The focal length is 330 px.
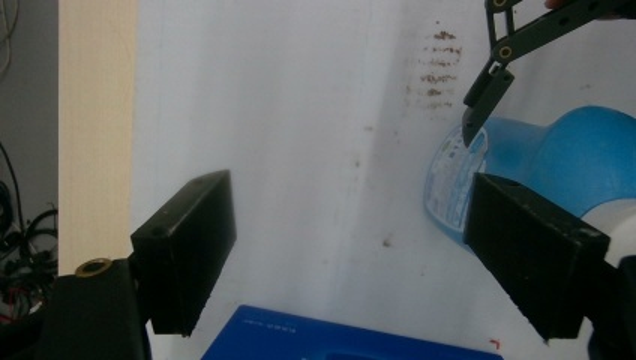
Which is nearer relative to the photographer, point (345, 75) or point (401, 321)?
point (345, 75)

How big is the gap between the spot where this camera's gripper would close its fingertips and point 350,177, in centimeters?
17.4

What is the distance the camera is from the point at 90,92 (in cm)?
32.5

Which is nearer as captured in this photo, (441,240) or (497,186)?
(497,186)

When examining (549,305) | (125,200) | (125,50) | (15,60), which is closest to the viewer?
(549,305)

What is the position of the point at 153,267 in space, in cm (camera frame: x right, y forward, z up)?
(-3.4, 6.8, -1.8)

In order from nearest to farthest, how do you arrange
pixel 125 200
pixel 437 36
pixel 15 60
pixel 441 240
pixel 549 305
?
pixel 549 305 → pixel 437 36 → pixel 441 240 → pixel 125 200 → pixel 15 60

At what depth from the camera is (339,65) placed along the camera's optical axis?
274 mm

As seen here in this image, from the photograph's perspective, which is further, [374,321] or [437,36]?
[374,321]

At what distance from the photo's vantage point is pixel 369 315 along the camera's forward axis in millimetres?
302

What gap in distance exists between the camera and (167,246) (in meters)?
0.067

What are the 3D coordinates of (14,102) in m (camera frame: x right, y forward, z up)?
(-0.995, 1.058, 0.254)

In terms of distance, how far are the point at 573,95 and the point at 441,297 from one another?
20.1 cm

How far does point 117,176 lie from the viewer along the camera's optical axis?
0.332 metres

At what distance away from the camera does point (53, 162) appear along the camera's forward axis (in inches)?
42.14

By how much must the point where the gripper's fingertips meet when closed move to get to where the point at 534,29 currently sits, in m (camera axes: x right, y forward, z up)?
(0.087, 0.031, 0.075)

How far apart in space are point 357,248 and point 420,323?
0.091m

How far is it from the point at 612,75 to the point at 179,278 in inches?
13.25

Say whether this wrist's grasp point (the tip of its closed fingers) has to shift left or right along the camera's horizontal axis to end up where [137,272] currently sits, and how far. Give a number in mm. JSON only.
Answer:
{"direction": "left", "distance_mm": 48}

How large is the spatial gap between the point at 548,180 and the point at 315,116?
0.193m

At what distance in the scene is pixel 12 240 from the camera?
3.672ft

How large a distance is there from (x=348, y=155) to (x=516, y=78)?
0.488ft

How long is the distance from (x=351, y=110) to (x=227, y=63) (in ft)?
0.381

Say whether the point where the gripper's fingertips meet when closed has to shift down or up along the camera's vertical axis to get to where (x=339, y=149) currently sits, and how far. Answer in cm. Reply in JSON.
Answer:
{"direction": "up", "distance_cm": 3.4}

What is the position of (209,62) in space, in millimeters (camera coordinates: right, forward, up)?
(-96, 286, 104)

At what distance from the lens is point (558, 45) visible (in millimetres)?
255

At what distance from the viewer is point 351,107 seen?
0.278 m
